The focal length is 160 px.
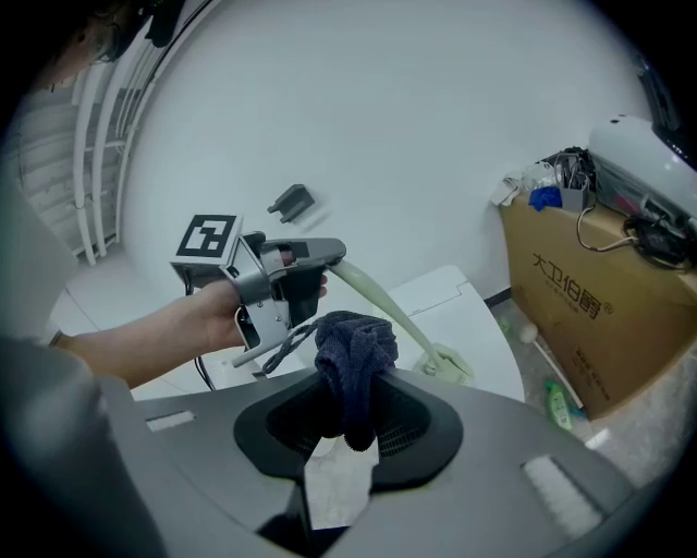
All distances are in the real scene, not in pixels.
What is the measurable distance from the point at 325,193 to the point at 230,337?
0.684 meters

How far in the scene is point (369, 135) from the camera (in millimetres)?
512

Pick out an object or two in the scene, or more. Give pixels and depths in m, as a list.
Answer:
- brush handle (376,298): 0.215 m
- cloth (354,354): 0.094 m

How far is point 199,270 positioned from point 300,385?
0.139m

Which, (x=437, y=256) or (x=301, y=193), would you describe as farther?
(x=437, y=256)

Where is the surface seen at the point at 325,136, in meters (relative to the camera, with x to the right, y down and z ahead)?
(-0.095, -0.589, 0.533)

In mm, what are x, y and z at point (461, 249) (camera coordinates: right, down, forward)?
(540, -162, 693)

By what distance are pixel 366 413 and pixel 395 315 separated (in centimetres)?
14.7

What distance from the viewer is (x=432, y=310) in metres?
0.534

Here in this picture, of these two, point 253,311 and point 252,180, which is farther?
point 252,180

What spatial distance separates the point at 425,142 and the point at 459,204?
0.293 m

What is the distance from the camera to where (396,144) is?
51.5cm

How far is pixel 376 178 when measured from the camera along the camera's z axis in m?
0.601

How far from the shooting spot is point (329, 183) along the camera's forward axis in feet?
2.092

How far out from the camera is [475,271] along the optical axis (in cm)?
73.6

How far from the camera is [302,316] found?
212mm

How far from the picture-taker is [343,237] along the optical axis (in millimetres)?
758

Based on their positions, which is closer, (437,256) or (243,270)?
(243,270)
